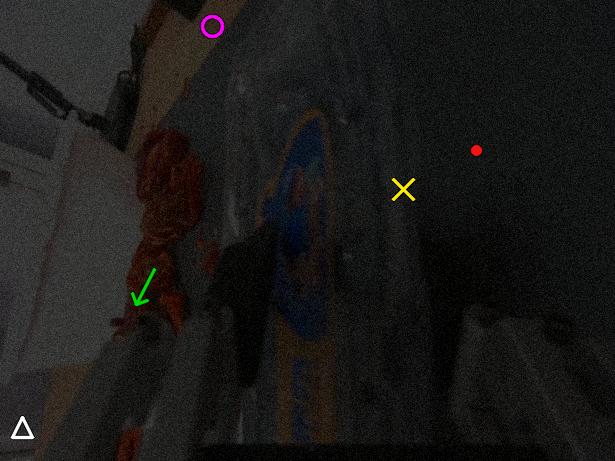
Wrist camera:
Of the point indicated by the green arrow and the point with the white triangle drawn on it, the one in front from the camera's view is the point indicated by the green arrow.
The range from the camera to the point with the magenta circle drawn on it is 347 millimeters.
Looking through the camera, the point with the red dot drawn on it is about 115 millimeters away.
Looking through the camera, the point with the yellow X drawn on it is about 129 millimeters away.
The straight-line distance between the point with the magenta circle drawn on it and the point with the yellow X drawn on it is 308 millimeters.
